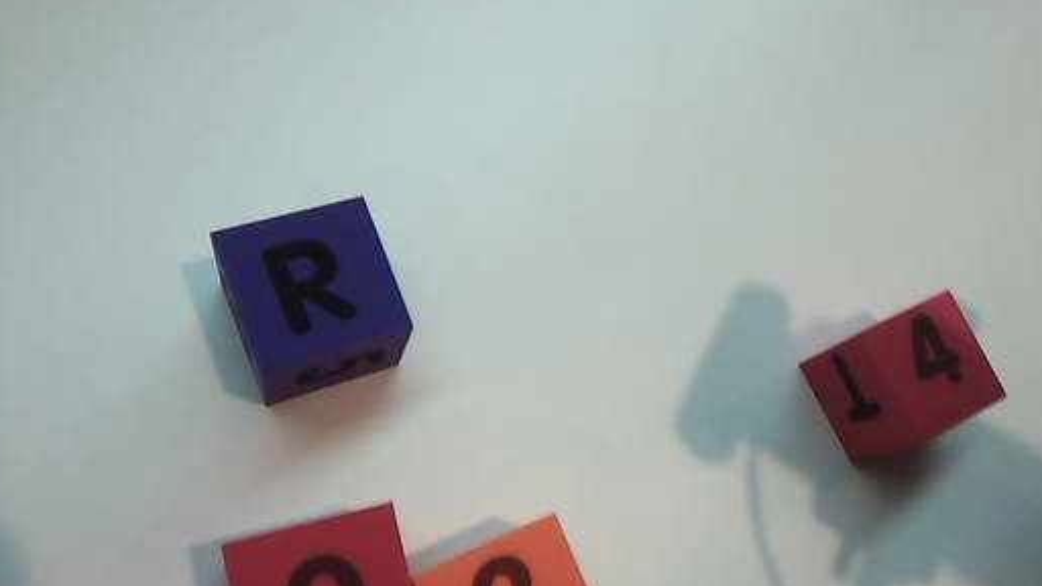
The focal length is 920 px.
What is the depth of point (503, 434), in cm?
36.2
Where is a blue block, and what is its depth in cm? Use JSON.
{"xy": [308, 283], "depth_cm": 30.3}
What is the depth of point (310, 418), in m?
0.341
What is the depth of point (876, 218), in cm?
45.0
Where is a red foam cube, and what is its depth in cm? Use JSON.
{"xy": [910, 377], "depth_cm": 37.1}
